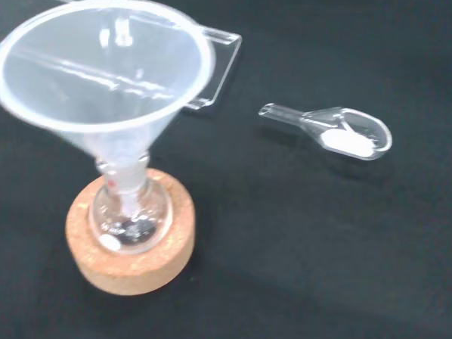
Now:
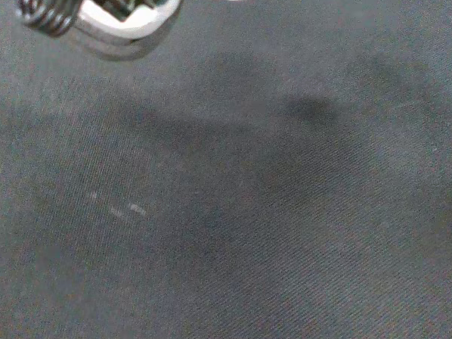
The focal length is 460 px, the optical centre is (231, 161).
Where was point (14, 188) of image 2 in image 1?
[298, 202]
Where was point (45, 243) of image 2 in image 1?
[314, 228]
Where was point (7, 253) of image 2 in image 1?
[300, 229]
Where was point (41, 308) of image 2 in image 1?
[316, 252]
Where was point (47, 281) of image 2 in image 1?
[317, 242]
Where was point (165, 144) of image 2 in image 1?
[360, 194]
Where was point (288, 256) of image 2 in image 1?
[414, 253]
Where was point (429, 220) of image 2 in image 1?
out of view
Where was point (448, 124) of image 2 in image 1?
out of view
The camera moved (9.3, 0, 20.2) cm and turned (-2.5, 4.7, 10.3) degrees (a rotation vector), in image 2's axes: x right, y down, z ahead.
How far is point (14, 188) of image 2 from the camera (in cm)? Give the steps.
Match in image 1: (298, 202)
Lens distortion: small
Corrected for the turn = (298, 202) rotated by (2.5, -4.7, -10.3) degrees = (264, 173)
Disparity in x = 264 - 14 = 250 px
Pixels from centre = 264 - 231 = 33 px
Depth = (focal length * move right - pixels from centre * move ahead) / disparity = (460 * 9.3 - 33 * 20.2) / 250 = (4278 - 666.6) / 250 = 3611.4 / 250 = 14.4 cm
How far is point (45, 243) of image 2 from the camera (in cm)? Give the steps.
Match in image 1: (314, 228)
Lens distortion: small
Corrected for the turn = (314, 228) rotated by (2.5, -4.7, -10.3) degrees = (284, 195)
Disparity in x = 284 - 45 = 239 px
Pixels from centre = 284 - 231 = 53 px
Depth = (focal length * move right - pixels from centre * move ahead) / disparity = (460 * 9.3 - 53 * 20.2) / 239 = (4278 - 1070.6) / 239 = 3207.4 / 239 = 13.4 cm
